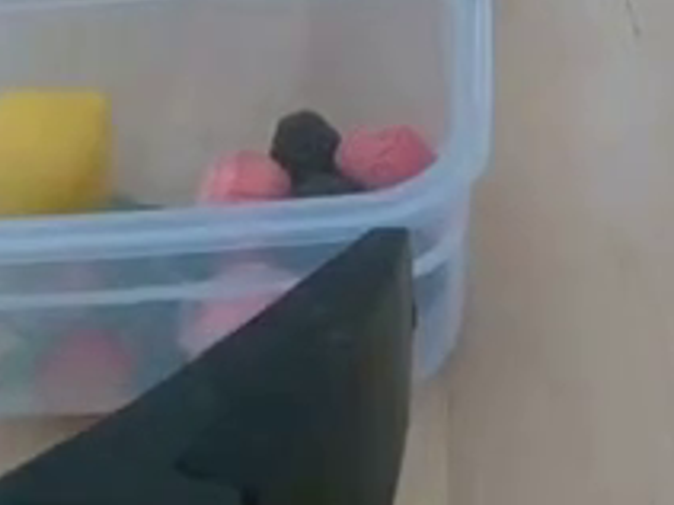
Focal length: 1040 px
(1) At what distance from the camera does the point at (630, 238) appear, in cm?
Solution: 27.6
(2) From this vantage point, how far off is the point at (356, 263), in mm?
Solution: 100
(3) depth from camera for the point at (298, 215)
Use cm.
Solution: 19.2
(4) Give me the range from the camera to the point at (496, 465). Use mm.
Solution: 240
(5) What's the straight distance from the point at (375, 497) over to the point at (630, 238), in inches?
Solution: 7.7
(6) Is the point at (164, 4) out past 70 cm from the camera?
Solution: No.
